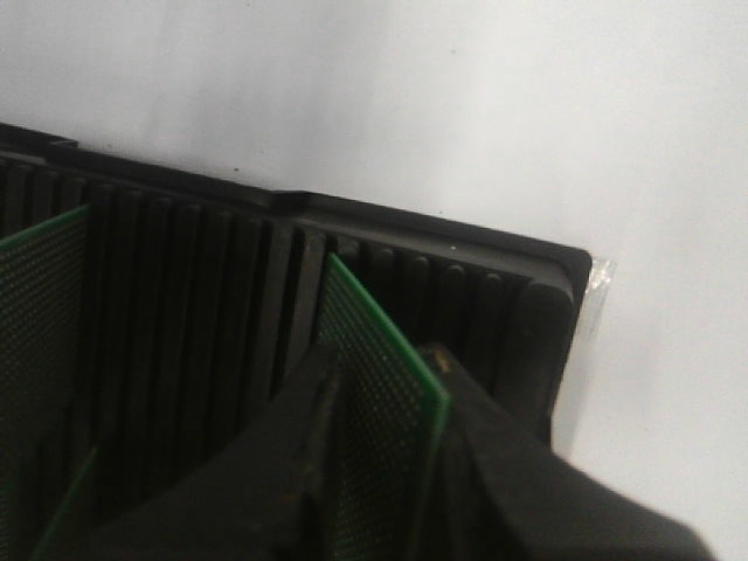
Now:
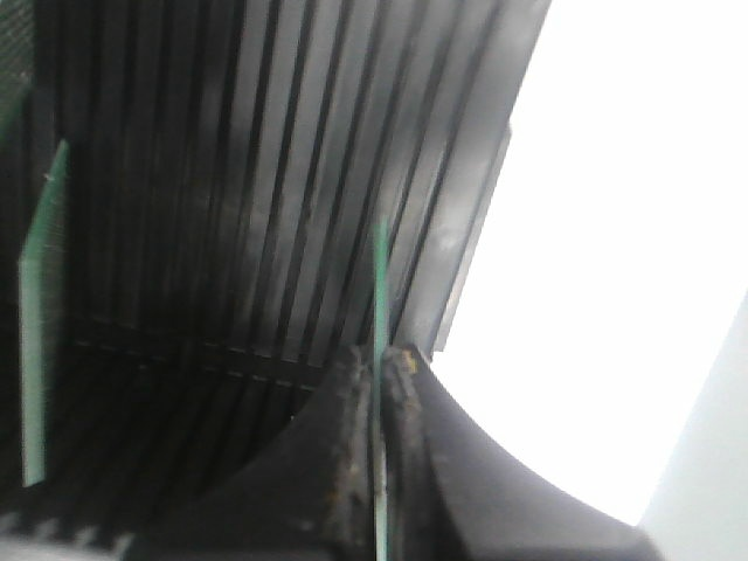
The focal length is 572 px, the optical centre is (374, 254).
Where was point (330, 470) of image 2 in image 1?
on the gripper
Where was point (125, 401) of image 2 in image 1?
out of view
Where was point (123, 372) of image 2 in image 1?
out of view
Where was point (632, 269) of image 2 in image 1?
out of view
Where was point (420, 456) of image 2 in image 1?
on the gripper
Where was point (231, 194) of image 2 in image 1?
hidden
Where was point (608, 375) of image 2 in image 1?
out of view
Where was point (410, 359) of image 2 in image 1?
on the gripper
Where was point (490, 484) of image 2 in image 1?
on the gripper
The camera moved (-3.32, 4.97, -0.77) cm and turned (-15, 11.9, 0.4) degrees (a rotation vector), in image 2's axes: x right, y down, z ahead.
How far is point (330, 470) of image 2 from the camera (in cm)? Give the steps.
In image 1: it moves with the camera, so can't triangulate
Depth: about 6.8 cm
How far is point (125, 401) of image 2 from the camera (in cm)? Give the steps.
In image 1: out of view, so can't triangulate
Depth: about 17.8 cm
